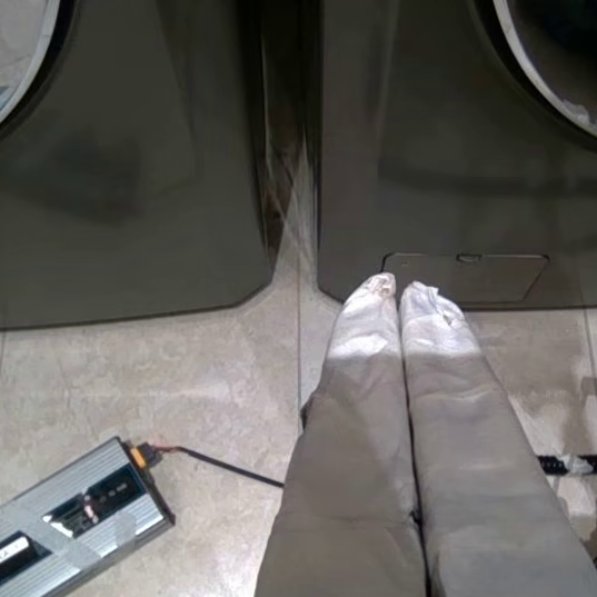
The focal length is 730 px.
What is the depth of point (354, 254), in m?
0.708
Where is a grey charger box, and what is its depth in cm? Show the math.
Pixel: (90, 514)
Edges: (18, 496), (75, 587)
Size in the image = √((75 - 18)² + (587 - 496)²) = 107 px
Actual size ≈ 10.4 cm
Distance from the camera = focal length × actual size / size in the image = 730 × 10.4 / 107 = 71.0 cm
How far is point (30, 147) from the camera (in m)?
0.519
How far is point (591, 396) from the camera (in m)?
0.804
